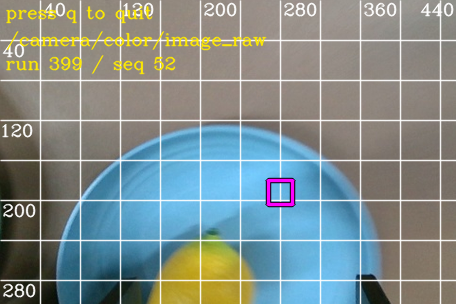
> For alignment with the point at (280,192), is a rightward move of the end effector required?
yes
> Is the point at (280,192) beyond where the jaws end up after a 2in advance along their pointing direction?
yes
